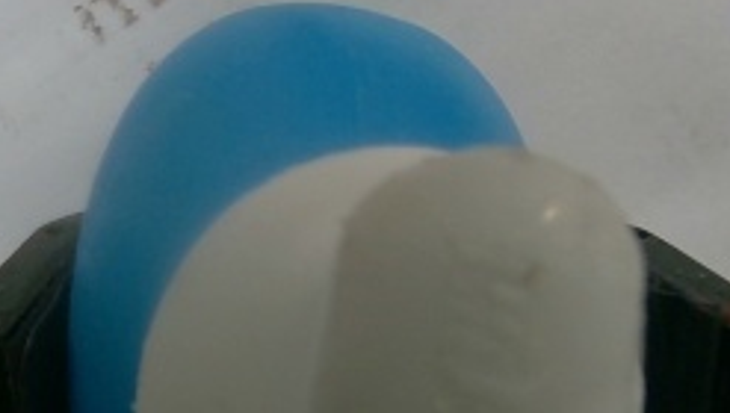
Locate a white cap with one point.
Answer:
[415, 370]

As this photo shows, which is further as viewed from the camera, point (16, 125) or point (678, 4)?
point (678, 4)

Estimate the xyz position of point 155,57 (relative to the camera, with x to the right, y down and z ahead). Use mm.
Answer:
(-73, -52, 214)

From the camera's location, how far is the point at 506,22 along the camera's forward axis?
0.246 meters

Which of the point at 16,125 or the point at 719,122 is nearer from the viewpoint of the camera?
the point at 16,125

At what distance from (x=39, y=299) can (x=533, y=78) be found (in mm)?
213

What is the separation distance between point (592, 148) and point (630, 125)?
0.71 inches

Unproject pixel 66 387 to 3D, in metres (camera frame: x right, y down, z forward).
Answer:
(-0.036, 0.022, 0.072)

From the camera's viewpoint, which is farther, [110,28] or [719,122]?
[719,122]

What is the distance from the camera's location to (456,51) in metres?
0.239

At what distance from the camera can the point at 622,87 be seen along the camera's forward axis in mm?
258

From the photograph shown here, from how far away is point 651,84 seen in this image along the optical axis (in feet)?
0.857

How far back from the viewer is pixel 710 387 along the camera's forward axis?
0.244 feet

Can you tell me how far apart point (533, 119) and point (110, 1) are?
158mm

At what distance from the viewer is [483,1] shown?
24.4cm

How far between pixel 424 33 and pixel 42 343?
19.2cm

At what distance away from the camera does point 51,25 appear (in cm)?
20.5

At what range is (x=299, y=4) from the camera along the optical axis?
22.5cm
